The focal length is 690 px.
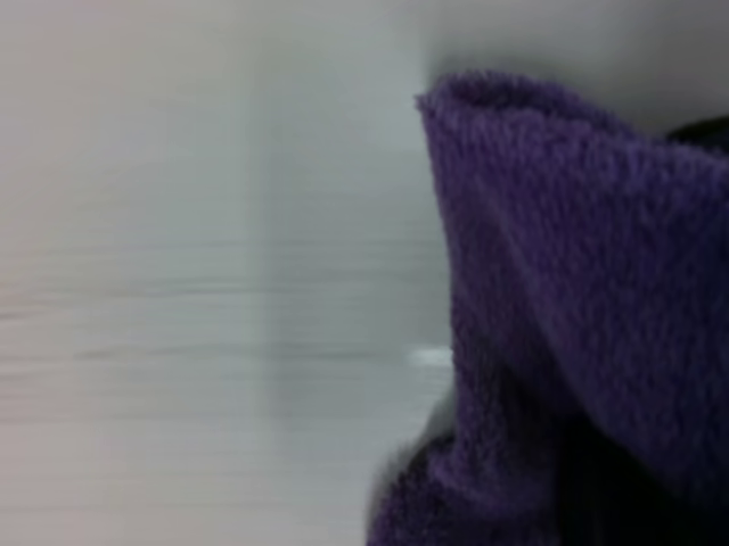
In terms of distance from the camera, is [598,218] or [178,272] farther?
[178,272]

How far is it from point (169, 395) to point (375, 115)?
0.225 ft

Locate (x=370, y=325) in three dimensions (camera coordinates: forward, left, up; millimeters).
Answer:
(129, -2, -9)

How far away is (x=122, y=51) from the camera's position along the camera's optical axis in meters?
0.12

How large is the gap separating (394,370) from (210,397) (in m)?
0.04

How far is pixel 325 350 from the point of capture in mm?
132

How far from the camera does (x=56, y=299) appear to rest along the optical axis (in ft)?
0.44

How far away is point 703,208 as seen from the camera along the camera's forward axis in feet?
0.34

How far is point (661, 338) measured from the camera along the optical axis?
0.11 meters

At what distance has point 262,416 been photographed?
139mm

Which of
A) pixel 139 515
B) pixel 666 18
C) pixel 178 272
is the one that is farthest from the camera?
pixel 139 515

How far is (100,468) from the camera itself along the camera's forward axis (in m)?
0.15

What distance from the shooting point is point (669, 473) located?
10.8 cm

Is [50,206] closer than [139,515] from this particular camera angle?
Yes

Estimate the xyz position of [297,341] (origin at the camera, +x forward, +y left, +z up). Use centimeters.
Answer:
(13.2, 1.2, -1.2)

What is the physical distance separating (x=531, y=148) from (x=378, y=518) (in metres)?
0.08

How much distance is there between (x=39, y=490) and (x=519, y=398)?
103mm

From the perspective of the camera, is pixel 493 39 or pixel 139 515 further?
pixel 139 515

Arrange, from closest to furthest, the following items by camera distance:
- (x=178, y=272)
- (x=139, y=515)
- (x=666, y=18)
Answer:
(x=666, y=18), (x=178, y=272), (x=139, y=515)

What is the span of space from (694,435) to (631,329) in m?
0.02

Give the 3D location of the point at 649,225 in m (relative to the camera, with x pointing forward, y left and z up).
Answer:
(0.106, -0.044, 0.008)

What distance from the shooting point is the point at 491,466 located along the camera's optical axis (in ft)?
0.45

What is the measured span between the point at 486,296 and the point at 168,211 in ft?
0.20
